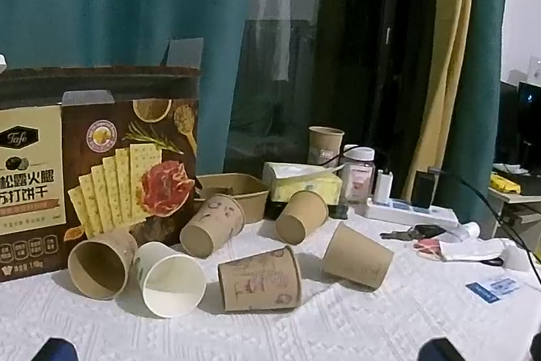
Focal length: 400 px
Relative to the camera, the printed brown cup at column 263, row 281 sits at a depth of 43cm.
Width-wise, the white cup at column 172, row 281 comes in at 8cm.
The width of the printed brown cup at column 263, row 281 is 6cm.
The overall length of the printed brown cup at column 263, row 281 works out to 9cm.
